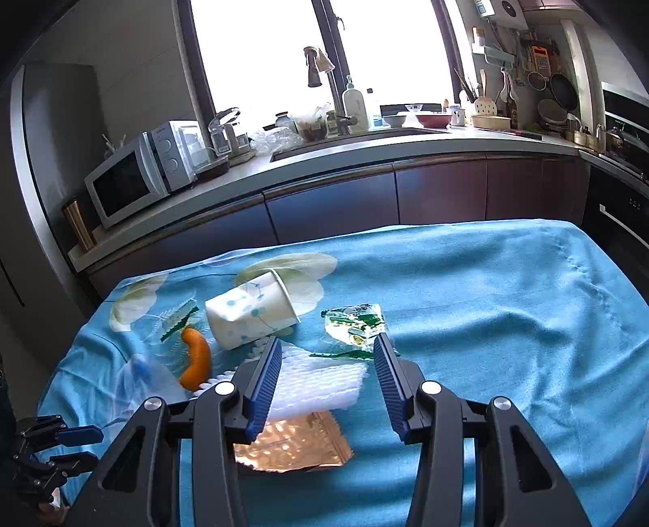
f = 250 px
Give me the direct distance from the point at (511, 129) to the point at (272, 312). In millimetres, please. -> 1357 millimetres
For the point at (413, 372) and the point at (272, 312), whose distance to the camera is larger? -> the point at (272, 312)
Find out if the point at (363, 94) is farther than 560 millimetres from the camera -> yes
Guess how far the point at (314, 136) is from the lens. In millimetres, please. -> 895 millimetres
Say the depth of the point at (376, 133). In millimetres, please. -> 921 millimetres
